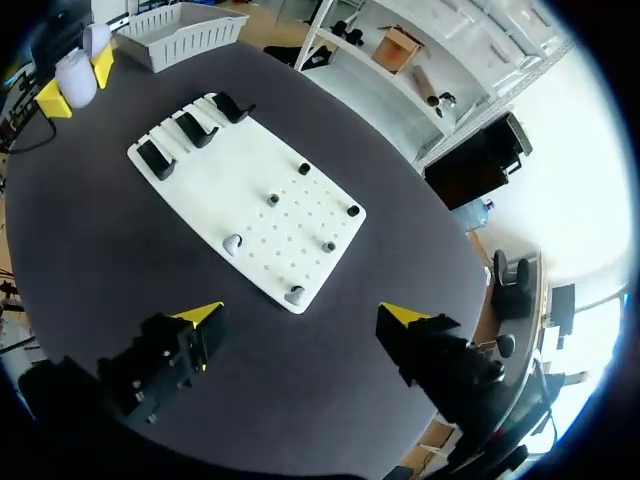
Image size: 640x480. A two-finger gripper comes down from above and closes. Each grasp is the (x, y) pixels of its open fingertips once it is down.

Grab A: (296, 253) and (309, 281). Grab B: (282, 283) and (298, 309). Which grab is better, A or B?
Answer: B

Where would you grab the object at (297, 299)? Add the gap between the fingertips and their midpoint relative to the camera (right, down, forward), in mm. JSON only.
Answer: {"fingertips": [[282, 281], [297, 312]], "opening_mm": 35, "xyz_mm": [-17, 64, 202]}

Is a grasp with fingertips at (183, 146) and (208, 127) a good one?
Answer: Yes

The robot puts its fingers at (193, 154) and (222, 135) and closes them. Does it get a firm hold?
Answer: Yes

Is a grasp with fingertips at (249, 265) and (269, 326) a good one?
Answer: No

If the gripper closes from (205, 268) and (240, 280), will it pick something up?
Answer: No

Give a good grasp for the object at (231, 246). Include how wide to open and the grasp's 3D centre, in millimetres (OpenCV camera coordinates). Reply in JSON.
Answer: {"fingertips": [[214, 242], [248, 254]], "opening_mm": 36, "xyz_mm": [-74, 15, 197]}

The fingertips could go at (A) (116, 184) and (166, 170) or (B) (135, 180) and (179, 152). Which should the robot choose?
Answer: B

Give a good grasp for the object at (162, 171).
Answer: [[145, 179], [171, 154]]

